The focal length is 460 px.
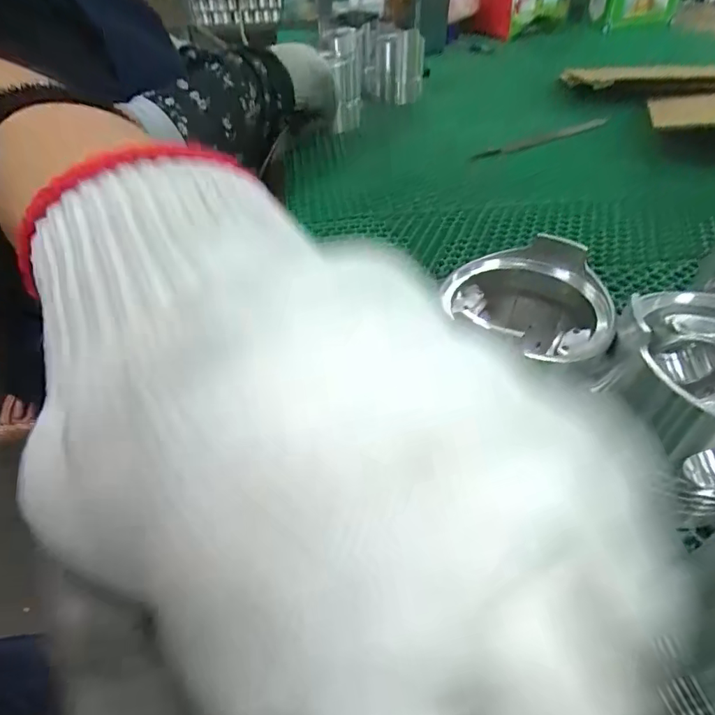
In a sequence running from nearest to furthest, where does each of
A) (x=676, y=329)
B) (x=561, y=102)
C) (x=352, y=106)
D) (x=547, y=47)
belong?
(x=676, y=329)
(x=352, y=106)
(x=561, y=102)
(x=547, y=47)

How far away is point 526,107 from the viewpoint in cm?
95.9

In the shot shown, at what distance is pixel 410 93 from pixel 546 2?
0.583 meters

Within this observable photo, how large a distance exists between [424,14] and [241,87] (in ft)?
2.273

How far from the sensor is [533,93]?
959 millimetres

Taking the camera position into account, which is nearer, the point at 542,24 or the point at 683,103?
the point at 683,103

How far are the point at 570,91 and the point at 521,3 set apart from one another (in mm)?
516

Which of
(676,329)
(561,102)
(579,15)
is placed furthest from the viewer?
(579,15)

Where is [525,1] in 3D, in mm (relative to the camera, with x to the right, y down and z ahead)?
(372, -789, 1016)

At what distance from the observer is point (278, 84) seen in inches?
17.98

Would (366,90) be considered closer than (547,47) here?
Yes

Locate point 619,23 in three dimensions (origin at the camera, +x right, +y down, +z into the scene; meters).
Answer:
(0.604, -0.770, 1.058)

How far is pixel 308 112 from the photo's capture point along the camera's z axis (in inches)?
20.78

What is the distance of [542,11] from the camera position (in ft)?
3.373

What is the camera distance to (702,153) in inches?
19.34

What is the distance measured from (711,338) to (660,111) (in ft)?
1.892

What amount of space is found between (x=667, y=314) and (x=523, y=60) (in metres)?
0.947

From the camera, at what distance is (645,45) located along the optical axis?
1116mm

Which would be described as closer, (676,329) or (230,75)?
(676,329)

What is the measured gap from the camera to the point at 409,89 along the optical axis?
71.6cm

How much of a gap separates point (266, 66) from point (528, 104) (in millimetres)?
735

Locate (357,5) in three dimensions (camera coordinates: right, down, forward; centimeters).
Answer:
(-0.1, -94.8, 123.7)

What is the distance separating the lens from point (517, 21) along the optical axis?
1.014 metres
